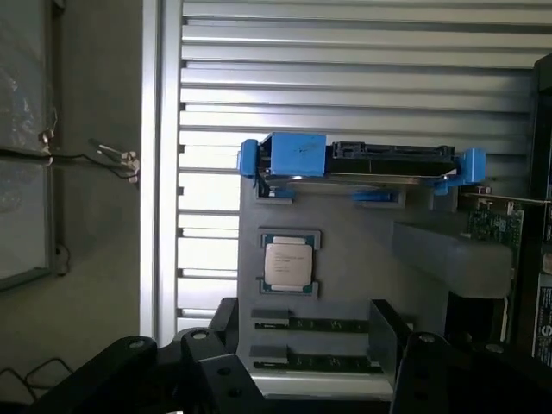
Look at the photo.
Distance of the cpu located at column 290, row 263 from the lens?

Seen from the camera, the cpu located at column 290, row 263 lies at a depth of 306mm.

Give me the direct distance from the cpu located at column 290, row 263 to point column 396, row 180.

Straight-line distance, the cpu located at column 290, row 263 to point column 396, row 180: 156mm.

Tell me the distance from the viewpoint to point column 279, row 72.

In camera coordinates, point column 279, row 72 has a depth of 317mm.

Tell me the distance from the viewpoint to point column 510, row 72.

The scene depth at point column 510, row 72 is 312mm.

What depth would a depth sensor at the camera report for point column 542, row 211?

Point column 542, row 211 sits 299mm from the camera.

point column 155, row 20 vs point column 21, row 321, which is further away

Between point column 155, row 20 and point column 21, row 321, the one lying at greater depth is point column 21, row 321.

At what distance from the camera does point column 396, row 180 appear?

Point column 396, row 180 has a depth from the camera of 171mm.

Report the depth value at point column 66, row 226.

The distance between the lens and point column 66, row 226 is 1166mm.

